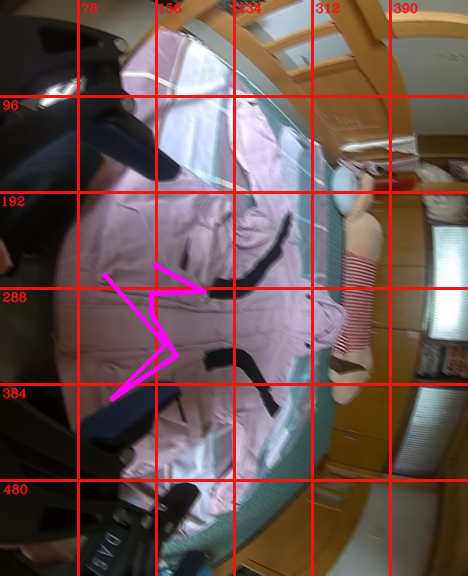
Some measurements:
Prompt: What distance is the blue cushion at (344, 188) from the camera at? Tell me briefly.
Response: It's roughly 100.0 centimetres from the lens.

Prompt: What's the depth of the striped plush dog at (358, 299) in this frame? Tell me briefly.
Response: Depth: 116.6 centimetres.

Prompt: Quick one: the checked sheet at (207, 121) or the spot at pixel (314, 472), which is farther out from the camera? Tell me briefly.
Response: The spot at pixel (314, 472) is more distant.

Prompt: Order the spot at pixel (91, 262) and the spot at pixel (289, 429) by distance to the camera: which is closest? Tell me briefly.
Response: The spot at pixel (91, 262).

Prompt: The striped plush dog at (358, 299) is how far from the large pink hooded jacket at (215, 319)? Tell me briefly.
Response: Approximately 97.0 centimetres.

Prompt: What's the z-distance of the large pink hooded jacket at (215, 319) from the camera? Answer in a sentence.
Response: The camera is 48.2 centimetres from the large pink hooded jacket at (215, 319).

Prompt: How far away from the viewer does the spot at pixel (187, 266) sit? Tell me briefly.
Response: Roughly 39.8 centimetres from the viewpoint.

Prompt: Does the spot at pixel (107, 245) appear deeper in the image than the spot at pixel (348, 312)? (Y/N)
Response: N

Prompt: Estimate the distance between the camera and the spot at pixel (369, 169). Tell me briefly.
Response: Close to 95.9 centimetres.

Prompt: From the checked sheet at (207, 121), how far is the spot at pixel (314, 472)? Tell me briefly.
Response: It comes to 192.0 centimetres.

